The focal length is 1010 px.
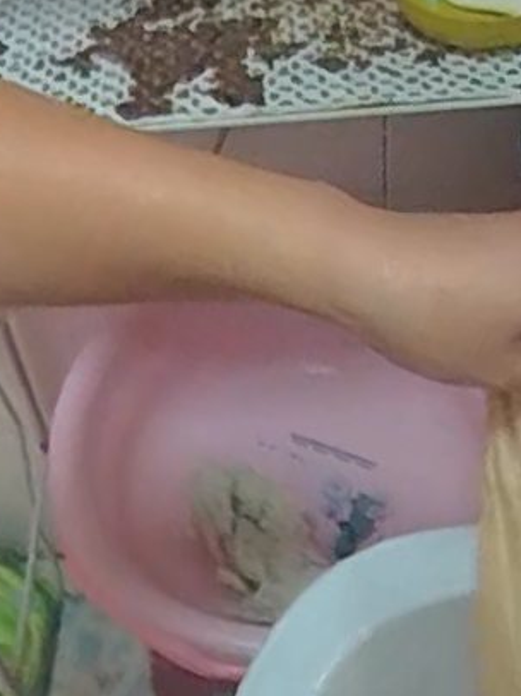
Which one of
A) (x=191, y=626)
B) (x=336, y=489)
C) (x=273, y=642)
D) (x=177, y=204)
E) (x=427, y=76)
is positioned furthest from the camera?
(x=336, y=489)

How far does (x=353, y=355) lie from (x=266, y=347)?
8.1 cm

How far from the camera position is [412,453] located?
90.4cm

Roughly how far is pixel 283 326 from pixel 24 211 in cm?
60.0

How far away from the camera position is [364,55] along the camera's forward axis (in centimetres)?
56.2

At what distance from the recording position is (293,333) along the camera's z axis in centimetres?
93.2

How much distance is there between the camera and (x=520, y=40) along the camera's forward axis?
54.7 cm

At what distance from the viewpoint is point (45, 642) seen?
51.70 inches

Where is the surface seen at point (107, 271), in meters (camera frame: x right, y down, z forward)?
(-0.052, -0.027, 0.349)

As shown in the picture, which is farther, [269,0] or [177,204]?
[269,0]

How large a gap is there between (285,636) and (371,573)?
48 mm

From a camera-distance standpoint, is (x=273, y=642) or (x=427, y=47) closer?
(x=273, y=642)

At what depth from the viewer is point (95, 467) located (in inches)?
35.30

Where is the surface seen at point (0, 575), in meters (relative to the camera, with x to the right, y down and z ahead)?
(-0.309, 0.266, 1.298)

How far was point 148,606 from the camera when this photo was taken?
0.72 metres

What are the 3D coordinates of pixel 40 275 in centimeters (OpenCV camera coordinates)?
(-7.5, -2.6, 35.1)

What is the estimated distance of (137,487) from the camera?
35.06 inches

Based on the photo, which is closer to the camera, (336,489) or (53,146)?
(53,146)

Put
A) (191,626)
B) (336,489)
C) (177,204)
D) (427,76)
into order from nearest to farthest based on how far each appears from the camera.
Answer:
(177,204) → (427,76) → (191,626) → (336,489)

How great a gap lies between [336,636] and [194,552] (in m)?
0.37

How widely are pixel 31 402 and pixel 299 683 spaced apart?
0.66 m

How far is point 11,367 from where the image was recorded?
41.18 inches

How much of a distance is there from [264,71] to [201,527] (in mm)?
423
